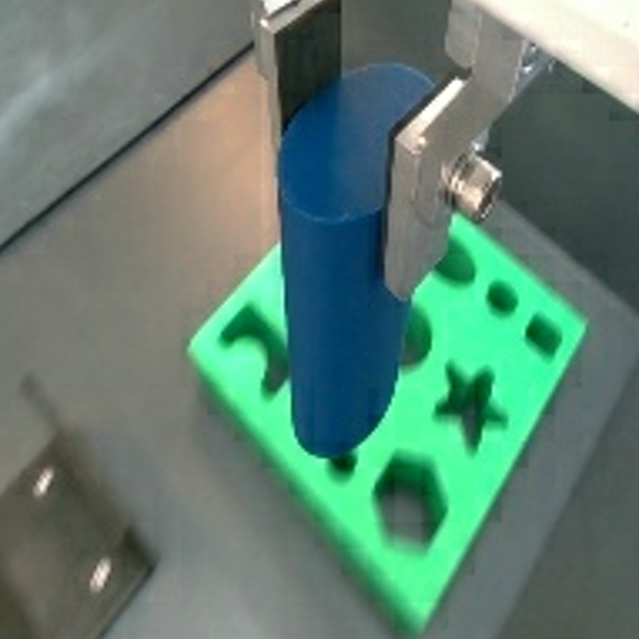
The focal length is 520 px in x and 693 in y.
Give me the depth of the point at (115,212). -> Roughly 52.8cm
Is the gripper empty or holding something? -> Holding something
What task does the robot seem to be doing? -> It seems to be fitting a blue peg into a matching hole in a green shape-sorting board.
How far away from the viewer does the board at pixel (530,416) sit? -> Roughly 38.8cm
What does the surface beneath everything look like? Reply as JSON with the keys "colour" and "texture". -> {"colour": "grey", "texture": "smooth"}
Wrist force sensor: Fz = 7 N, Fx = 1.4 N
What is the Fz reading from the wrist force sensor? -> 7 N
